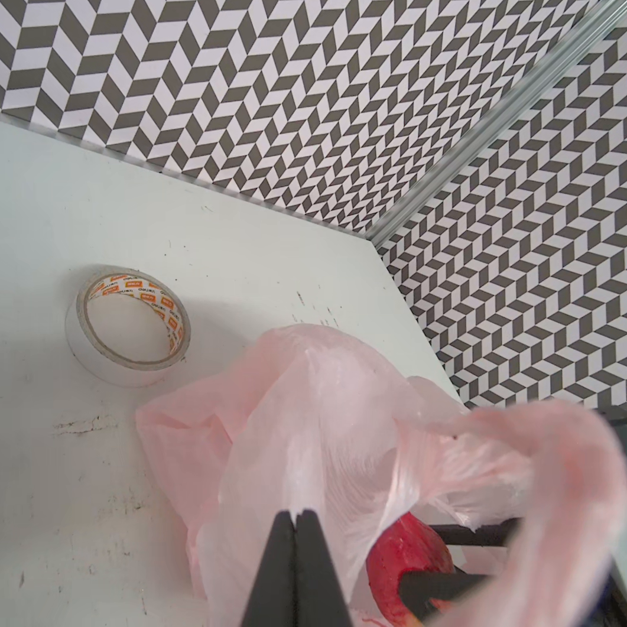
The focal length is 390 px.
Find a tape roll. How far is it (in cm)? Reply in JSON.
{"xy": [118, 280], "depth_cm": 33.3}
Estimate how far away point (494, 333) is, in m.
0.693
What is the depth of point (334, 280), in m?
0.603
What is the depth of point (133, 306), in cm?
34.6
